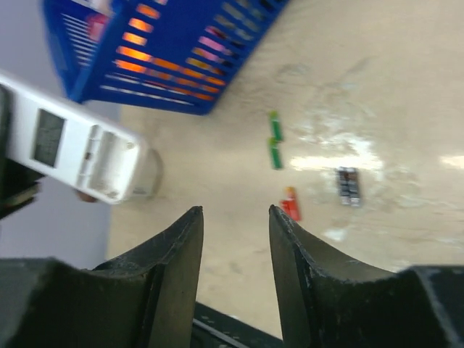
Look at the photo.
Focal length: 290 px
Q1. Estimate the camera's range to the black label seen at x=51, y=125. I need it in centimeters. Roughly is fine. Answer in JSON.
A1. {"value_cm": 18}

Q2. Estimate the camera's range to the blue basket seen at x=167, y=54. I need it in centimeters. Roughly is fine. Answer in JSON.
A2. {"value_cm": 34}

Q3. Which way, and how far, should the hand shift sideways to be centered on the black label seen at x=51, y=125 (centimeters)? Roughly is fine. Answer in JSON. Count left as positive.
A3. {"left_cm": 11}

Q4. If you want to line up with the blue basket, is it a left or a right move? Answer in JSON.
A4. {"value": "left"}

